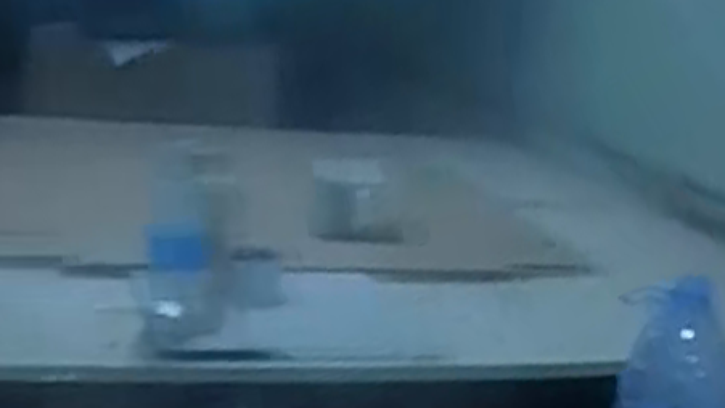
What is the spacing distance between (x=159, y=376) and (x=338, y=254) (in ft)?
1.74

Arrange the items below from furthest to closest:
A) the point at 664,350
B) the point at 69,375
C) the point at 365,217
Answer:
the point at 365,217 → the point at 69,375 → the point at 664,350

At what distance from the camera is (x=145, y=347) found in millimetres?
1484

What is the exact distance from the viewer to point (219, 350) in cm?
147.7

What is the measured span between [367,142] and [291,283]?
3.557 ft

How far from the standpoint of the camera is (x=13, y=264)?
6.129ft

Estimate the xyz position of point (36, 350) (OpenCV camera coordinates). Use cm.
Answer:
(-37.6, 17.0, 146.6)

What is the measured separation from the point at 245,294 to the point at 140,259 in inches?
6.46

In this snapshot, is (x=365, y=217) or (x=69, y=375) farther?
(x=365, y=217)

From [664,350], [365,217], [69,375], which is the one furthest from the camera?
[365,217]

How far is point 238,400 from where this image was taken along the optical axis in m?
1.50

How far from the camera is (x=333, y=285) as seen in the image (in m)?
1.72

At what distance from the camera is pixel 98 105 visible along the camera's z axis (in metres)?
2.84

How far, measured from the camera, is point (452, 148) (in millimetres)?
2513

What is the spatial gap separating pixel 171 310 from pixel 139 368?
149mm

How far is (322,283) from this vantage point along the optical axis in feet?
5.53

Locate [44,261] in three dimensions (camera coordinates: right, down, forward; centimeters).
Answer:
(-46.6, 8.5, 187.2)

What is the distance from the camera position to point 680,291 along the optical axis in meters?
1.01

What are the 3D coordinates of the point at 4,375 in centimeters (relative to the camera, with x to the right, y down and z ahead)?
(-40.8, 19.6, 145.2)

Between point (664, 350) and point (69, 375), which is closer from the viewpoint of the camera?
point (664, 350)

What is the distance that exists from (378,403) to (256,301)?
21.3 cm

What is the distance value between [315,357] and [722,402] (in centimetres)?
62.1
